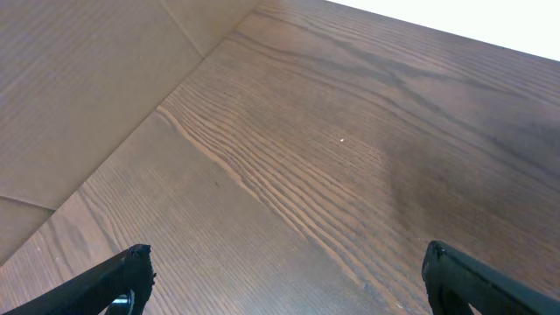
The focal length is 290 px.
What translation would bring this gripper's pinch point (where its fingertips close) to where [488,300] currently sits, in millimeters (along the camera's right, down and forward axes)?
(50, 0, -28)

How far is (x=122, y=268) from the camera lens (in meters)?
0.080

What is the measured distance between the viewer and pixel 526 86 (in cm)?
33.3

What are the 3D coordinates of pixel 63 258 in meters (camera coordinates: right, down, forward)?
(-0.337, 0.154, 0.432)

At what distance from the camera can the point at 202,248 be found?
1.207 ft

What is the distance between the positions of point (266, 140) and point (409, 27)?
276 mm

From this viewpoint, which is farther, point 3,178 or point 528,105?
point 3,178

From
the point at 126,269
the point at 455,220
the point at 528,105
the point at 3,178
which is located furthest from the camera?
the point at 3,178

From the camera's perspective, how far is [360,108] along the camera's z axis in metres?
0.390

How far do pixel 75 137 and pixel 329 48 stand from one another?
437 mm

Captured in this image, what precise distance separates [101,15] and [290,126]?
321mm

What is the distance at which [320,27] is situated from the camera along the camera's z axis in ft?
1.599

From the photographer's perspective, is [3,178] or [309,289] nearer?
[309,289]

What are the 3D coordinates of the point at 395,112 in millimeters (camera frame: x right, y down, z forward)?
(148, -60, 371)

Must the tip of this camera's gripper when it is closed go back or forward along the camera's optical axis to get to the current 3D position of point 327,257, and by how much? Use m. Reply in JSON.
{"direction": "forward", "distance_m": 0.220}

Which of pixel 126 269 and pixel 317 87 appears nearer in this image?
pixel 126 269

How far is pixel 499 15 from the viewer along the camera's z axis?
0.378m

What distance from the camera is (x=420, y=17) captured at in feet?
1.388

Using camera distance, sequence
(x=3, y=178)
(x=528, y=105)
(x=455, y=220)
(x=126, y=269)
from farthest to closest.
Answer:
(x=3, y=178) > (x=528, y=105) > (x=455, y=220) > (x=126, y=269)

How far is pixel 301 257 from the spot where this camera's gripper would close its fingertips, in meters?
0.244

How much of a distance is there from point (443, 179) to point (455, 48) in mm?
197

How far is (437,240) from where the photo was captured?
0.290m

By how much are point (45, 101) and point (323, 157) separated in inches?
16.02

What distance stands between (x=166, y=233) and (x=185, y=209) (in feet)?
0.134

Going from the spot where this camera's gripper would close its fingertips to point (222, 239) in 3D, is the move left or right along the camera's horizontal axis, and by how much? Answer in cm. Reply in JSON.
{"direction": "left", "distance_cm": 7.6}

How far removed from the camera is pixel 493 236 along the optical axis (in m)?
0.276

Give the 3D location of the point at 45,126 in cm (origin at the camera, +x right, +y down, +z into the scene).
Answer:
(-35.4, -4.8, 42.1)
